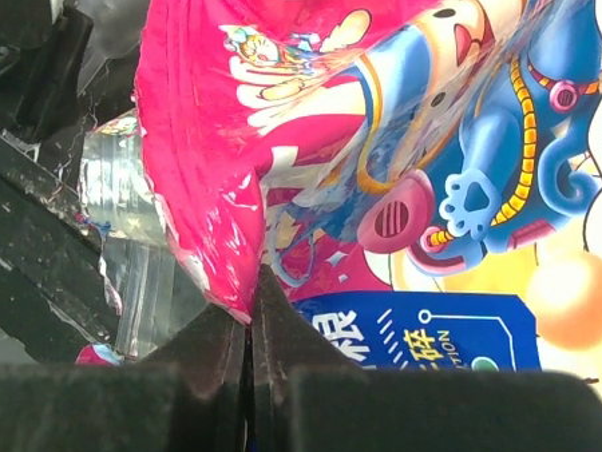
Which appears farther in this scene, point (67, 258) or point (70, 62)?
point (67, 258)

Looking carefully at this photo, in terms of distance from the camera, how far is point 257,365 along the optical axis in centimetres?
8.2

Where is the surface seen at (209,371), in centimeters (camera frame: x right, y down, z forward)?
(-1.3, 2.1, 7.6)

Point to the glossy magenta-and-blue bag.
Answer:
(430, 150)

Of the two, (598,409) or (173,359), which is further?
(173,359)

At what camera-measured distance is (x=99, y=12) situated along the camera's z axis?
0.457 meters

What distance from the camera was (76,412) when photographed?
31 mm

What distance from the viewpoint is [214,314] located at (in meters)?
0.103

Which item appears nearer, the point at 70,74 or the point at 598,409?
the point at 598,409

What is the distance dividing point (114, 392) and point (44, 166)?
1.642 ft

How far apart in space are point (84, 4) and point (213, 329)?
465mm

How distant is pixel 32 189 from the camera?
0.479 meters

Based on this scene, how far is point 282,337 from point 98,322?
41.3cm

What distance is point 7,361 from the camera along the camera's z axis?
0.501 meters

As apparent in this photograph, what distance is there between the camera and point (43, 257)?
1.556 feet

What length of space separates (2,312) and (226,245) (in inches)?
18.67

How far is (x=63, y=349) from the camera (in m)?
0.465

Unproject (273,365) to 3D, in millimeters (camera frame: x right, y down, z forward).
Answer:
(-4, 21, 79)
